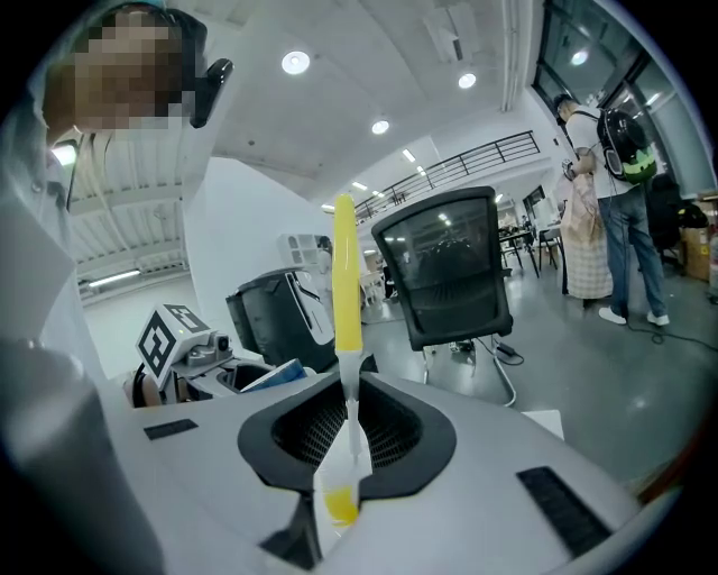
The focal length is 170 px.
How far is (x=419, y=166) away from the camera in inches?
180.35

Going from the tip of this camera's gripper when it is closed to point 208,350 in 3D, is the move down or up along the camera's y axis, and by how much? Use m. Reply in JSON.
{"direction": "down", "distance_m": 0.024}

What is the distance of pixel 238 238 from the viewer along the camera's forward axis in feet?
6.129

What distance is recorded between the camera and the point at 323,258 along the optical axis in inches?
127.50

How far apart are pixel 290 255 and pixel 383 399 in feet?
9.599

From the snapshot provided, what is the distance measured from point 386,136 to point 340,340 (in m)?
6.164

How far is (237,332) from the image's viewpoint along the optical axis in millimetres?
1435

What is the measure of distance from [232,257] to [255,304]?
865 mm

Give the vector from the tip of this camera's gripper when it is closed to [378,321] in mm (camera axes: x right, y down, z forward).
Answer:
(350, 473, 2524)

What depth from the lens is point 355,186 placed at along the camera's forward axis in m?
5.544

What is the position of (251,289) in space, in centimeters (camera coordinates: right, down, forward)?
(-89.4, 0.5, 130.5)

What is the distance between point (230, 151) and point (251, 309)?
16.808ft

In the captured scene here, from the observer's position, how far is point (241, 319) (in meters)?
1.463

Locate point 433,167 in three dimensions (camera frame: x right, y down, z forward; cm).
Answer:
(235.2, -370.5, 428.1)

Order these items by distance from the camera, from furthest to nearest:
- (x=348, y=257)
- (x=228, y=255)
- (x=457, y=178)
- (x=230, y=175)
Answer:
(x=457, y=178)
(x=230, y=175)
(x=228, y=255)
(x=348, y=257)

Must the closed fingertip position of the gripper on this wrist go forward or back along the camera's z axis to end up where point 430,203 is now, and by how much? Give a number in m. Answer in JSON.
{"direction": "forward", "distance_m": 0.399}

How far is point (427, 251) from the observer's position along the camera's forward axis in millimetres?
613

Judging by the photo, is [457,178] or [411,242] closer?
[411,242]

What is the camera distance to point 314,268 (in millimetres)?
3056

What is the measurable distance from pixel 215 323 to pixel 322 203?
594.0 centimetres

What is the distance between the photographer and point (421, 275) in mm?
682

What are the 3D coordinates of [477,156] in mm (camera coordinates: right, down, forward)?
(3454, -3786, 3494)

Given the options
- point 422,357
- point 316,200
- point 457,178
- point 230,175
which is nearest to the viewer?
point 422,357

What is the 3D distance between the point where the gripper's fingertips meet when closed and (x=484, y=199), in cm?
66.5

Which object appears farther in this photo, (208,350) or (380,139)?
(380,139)

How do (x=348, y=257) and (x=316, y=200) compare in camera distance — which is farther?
(x=316, y=200)

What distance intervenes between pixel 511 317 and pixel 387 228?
0.626 metres
